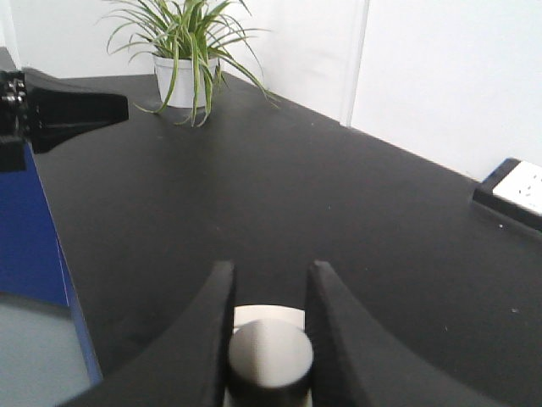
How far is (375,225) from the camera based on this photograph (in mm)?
647

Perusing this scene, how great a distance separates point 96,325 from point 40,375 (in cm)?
105.1

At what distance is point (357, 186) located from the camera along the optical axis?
76.8cm

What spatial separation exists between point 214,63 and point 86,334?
0.87 meters

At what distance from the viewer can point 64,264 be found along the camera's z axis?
53.0 centimetres

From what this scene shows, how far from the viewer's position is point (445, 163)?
2.898ft

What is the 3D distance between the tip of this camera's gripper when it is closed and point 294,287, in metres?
0.39

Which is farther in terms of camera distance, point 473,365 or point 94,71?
point 94,71

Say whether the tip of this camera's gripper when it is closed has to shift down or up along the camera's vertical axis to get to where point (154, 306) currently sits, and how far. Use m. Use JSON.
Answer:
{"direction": "down", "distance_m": 0.098}

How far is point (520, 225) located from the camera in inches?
26.42

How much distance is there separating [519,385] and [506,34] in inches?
23.14

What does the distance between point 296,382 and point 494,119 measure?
2.656ft

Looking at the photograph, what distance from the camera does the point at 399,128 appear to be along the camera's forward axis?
971 millimetres

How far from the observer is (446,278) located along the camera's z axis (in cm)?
53.5

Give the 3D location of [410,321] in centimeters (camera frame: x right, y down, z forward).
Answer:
(15.5, 14.5, 46.0)

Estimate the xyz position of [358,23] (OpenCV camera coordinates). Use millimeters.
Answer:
(215, -398, 1007)

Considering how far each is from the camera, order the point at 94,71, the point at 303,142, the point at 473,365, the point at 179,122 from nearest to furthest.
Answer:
1. the point at 473,365
2. the point at 303,142
3. the point at 179,122
4. the point at 94,71

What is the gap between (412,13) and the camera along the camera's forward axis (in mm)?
879

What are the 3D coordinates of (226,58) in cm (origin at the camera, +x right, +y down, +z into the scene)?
(-12.2, -37.5, 120.4)

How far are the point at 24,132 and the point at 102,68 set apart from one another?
48.94 inches

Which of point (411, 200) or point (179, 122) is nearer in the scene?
point (411, 200)

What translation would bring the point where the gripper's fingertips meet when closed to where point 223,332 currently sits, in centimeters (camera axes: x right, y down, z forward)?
(-1.0, 0.2, -2.7)

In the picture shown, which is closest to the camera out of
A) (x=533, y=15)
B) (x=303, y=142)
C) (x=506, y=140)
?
(x=533, y=15)

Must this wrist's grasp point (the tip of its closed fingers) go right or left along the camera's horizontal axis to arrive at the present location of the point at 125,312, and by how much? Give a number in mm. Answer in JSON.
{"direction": "left", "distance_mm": 153}

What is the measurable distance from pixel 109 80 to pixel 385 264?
3.788 feet

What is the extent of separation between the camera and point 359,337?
0.08 meters
